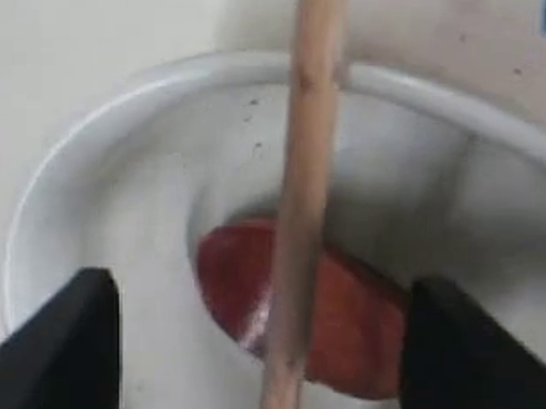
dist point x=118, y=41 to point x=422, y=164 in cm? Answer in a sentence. A straight line from point x=118, y=41 to point x=422, y=164 would be 7.3 cm long.
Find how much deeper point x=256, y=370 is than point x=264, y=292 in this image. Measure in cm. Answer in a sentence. Measured from the camera, point x=256, y=370 sits behind point x=264, y=292 by 3.2 cm.
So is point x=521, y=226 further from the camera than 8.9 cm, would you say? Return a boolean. True
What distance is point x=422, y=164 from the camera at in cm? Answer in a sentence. In camera coordinates, point x=422, y=164 has a depth of 17.4 cm.
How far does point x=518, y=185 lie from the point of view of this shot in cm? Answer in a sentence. In camera coordinates, point x=518, y=185 has a depth of 16.8 cm.
